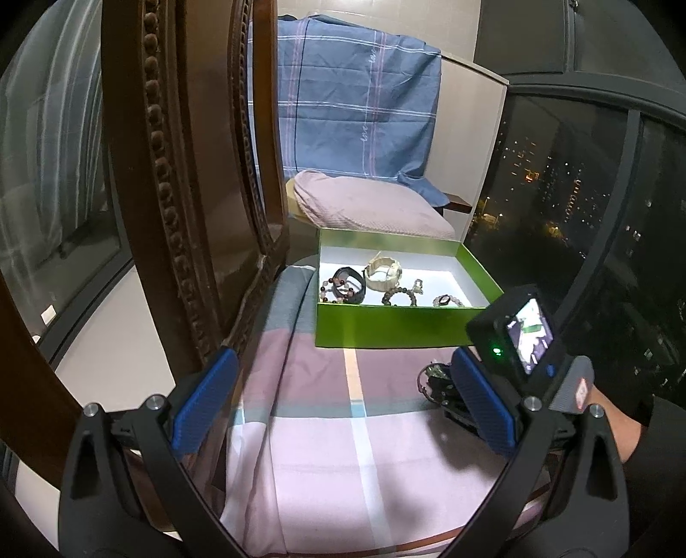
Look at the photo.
Please report the distance between the lens and the point at (500, 266). Measure in mm. Roughly is fine. Answer: 1065
Depth-wise, which is further back, the point at (428, 121) or the point at (425, 411)? Answer: point at (428, 121)
Let me know the depth of the point at (503, 258). Measure in mm. Roughly is fine. Answer: 1048
